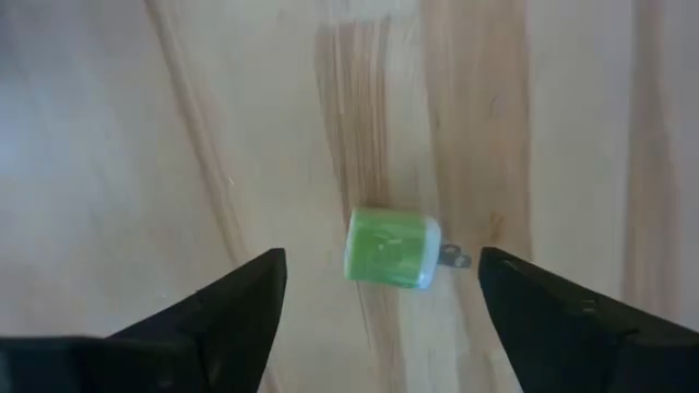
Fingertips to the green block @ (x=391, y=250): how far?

It measures 4 cm.

